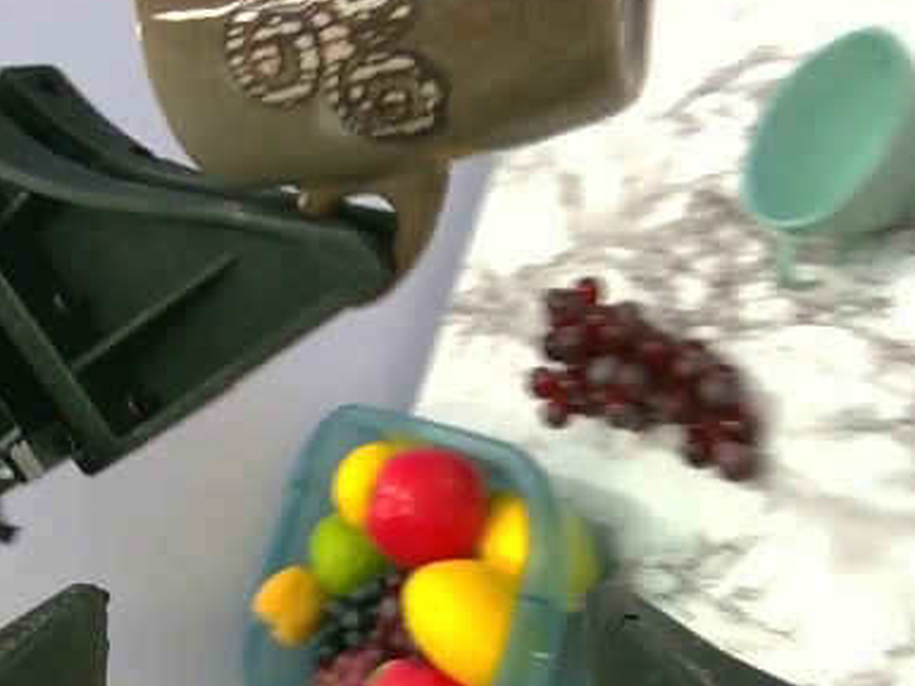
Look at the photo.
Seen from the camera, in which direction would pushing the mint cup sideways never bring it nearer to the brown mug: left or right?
right
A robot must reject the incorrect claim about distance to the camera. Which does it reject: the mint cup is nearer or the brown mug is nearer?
the mint cup is nearer
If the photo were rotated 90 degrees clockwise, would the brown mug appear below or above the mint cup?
above
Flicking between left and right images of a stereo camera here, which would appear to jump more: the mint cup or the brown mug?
the brown mug
